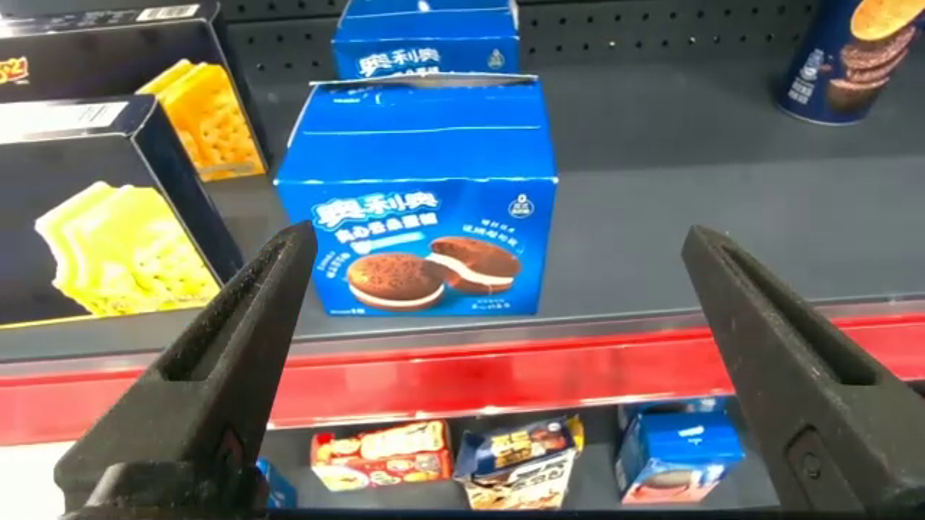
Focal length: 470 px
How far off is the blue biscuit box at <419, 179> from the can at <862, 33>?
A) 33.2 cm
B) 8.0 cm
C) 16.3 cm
A
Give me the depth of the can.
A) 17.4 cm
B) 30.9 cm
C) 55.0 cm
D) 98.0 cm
B
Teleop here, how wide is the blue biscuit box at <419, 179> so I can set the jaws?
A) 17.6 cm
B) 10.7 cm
B
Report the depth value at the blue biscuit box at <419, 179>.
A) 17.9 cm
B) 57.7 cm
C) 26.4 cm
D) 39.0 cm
A
